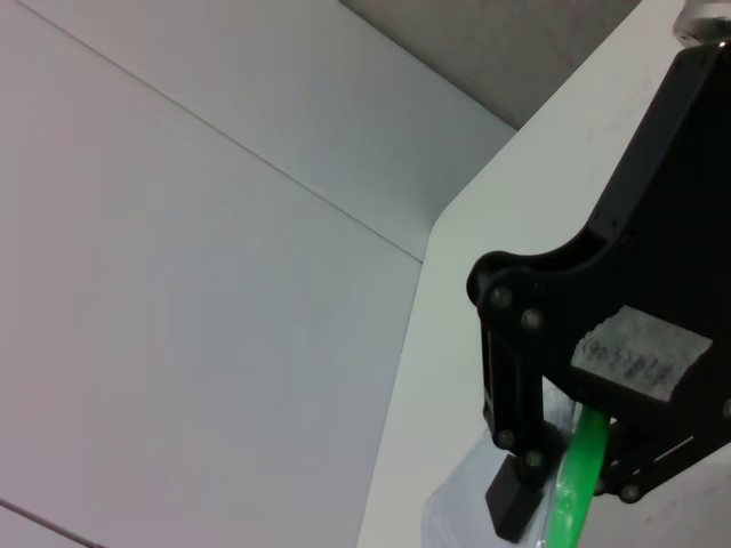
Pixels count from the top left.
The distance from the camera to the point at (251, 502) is 44.8 cm.
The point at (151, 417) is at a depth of 43.1 cm.
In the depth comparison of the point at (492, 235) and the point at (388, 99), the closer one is the point at (492, 235).
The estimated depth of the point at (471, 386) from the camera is 45.2 cm.
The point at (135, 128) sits 55.1 cm from the camera.
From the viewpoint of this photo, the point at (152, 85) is 59.0 cm away.
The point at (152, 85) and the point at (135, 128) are 5.9 cm apart.
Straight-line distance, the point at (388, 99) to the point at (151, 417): 54.6 cm.
